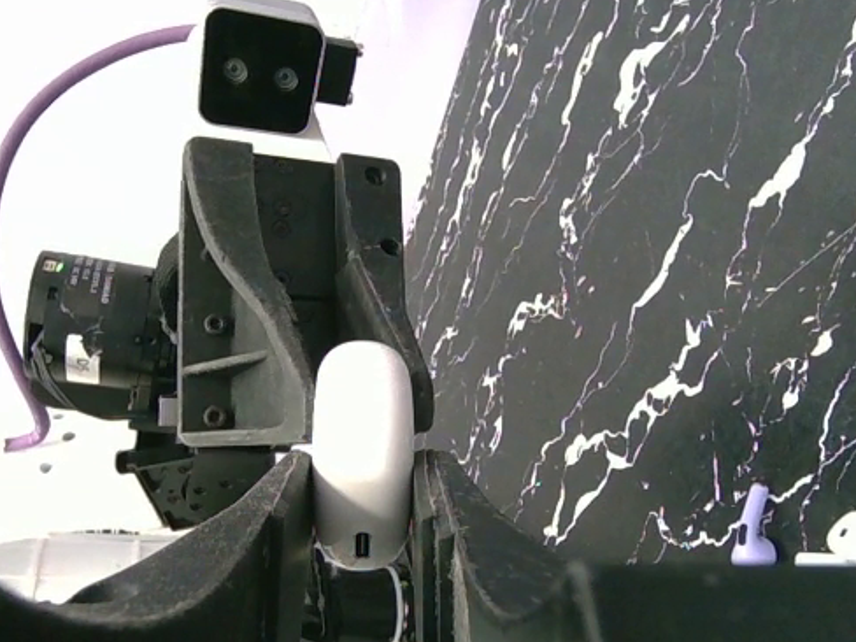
How far are the gripper fingertips from the white earbud at (855, 539)? Use metres. No need to be exact. Reply in plain English.
Answer:
Approximately 0.16 m.
